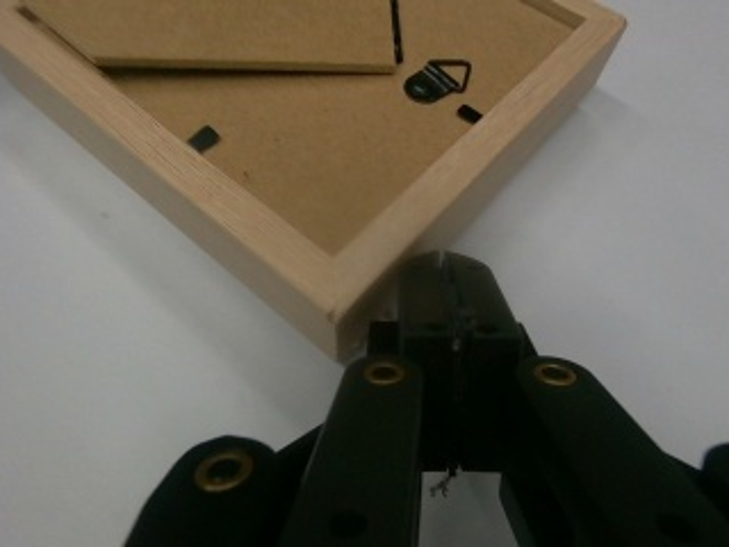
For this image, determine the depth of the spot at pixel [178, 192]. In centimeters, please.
9.1 centimeters.

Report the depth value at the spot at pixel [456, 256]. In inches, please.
3.8 inches.

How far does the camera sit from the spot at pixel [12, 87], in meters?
0.152 meters.

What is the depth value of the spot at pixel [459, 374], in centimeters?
7.4 centimeters.

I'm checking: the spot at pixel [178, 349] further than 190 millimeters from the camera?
Nope.

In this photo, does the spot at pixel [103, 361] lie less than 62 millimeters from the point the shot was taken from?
Nope.

